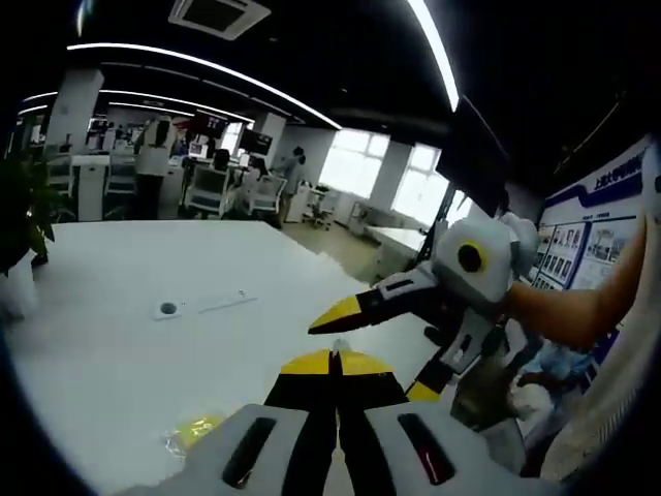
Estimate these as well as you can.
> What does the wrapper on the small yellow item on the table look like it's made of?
Clear, shiny plastic
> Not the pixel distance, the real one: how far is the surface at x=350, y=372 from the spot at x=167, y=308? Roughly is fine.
The distance is about 0.5 meters.
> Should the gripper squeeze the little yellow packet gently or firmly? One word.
Gently
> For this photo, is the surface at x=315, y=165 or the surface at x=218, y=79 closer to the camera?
The surface at x=218, y=79, by the look of it.
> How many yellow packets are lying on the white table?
There is one yellow packet on the table.
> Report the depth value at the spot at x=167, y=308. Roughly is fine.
I'd say 0.4 meters.
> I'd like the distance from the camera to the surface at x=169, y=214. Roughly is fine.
Its depth is about 2.3 meters.
